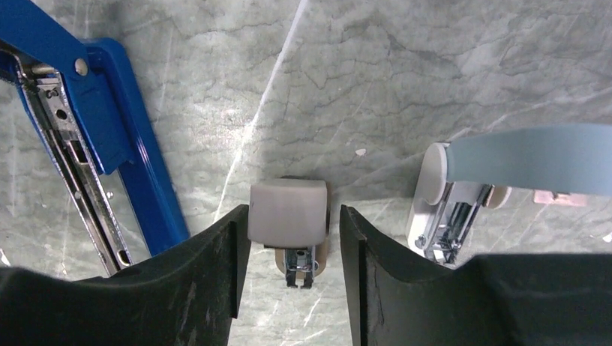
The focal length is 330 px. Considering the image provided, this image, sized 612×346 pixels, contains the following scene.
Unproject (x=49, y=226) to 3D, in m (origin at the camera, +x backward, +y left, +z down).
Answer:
(-0.187, 0.148, 0.031)

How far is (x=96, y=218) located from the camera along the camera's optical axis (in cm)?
13.7

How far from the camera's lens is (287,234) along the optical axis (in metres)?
0.140

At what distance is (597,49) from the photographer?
11.9 centimetres

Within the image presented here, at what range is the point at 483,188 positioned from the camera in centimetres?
13.0

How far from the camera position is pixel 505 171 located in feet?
0.277

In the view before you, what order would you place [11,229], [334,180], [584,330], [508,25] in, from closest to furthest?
[584,330], [508,25], [334,180], [11,229]

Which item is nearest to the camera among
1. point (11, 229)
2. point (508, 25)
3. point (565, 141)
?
point (565, 141)

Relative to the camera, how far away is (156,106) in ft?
0.471

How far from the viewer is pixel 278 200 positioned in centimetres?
13.8

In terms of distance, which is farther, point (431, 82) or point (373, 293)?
point (431, 82)

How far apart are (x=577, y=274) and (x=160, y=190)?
0.160 metres

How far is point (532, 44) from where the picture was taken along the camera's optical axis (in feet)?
0.392

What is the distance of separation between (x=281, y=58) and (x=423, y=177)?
3.14 inches

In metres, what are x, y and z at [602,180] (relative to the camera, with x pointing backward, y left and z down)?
(-0.068, -0.063, 0.002)

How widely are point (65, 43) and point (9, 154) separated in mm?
95

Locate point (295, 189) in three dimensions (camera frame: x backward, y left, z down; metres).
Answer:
(-0.137, 0.004, 0.007)

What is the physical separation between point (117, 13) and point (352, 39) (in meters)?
0.092

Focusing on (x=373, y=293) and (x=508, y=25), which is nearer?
(x=373, y=293)

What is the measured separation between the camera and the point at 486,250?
6.72 inches

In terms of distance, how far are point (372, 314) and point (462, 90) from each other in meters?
0.098

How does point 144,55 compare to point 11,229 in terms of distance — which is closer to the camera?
point 144,55

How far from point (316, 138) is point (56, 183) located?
140 millimetres
